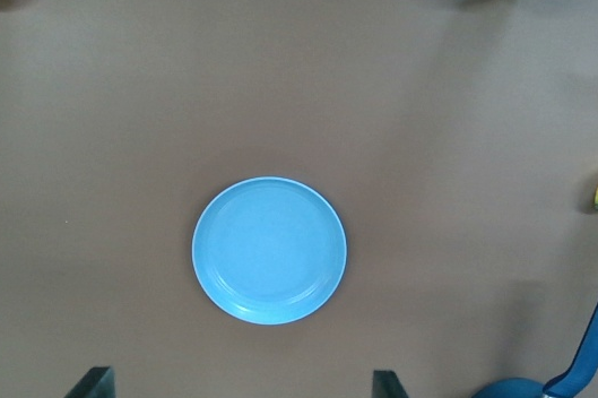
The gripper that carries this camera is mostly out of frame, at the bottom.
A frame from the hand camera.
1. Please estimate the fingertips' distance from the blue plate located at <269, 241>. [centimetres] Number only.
41.7
